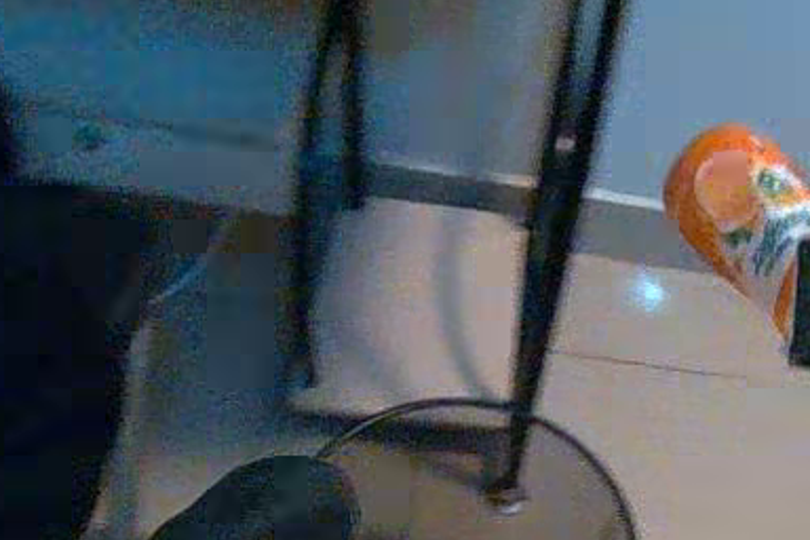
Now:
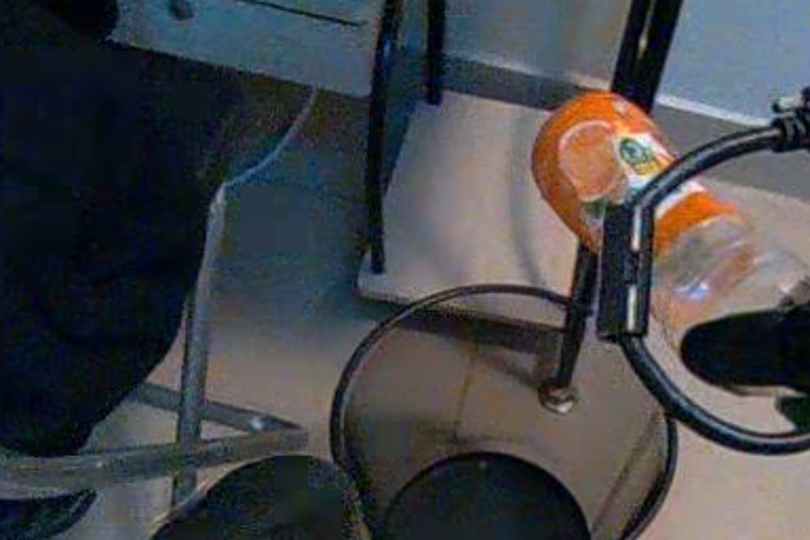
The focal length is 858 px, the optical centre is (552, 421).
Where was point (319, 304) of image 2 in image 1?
[251, 426]
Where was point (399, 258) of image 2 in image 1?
[333, 371]
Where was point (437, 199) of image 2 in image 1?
[368, 306]
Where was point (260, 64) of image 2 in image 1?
[177, 188]
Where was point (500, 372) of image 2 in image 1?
[447, 479]
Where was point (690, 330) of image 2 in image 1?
moved
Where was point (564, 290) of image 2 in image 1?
[504, 388]
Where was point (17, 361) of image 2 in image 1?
out of view
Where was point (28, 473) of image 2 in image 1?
out of view
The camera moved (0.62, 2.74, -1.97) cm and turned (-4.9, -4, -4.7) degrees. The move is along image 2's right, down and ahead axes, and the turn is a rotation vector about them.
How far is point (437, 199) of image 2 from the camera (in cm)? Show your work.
Match in image 1: (368, 306)
Lens distortion: small
Without the rotation = (368, 306) rotated by (4.9, 4, 4.7) degrees = (440, 220)
Parallax in y = 220 - 199 = 21 px
Pixels from centre = 220 - 421 = -201 px
Depth = (focal length * move down - pixels from centre * move ahead) / parallax = (858 * 2.74 - (-201) * (-1.97)) / 21 = (2350.92 - 395.97) / 21 = 1954.95 / 21 = 93.1 cm
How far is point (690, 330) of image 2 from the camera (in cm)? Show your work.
Match in image 1: it moved, so can't triangulate
Estimated depth ≈ 30.0 cm
